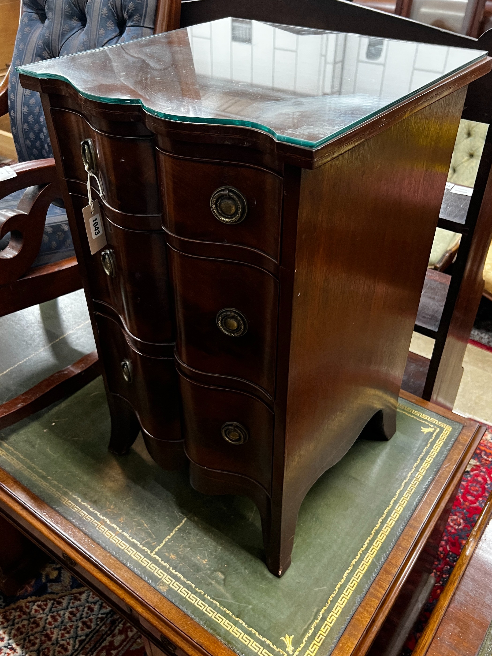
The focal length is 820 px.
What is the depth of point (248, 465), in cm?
124.4
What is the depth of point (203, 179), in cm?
100.7
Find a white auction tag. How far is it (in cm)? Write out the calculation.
Location: (94, 227)
Endpoints: (94, 200), (96, 252)
Size in the image = sqrt((96 - 94)^2 + (252 - 200)^2) = 52 px
Actual size ≈ 7.5 cm
Distance from the camera = focal length * actual size / size in the image = 820 * 7.5 / 52 = 118.3 cm
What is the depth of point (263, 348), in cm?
109.5
